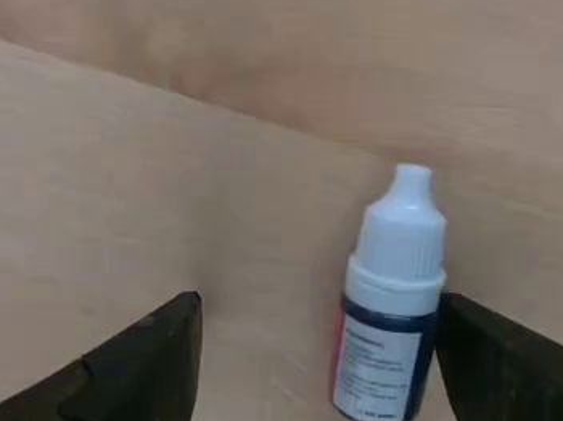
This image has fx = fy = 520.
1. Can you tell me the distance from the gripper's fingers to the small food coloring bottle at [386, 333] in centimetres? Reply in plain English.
The gap is 1.8 cm.
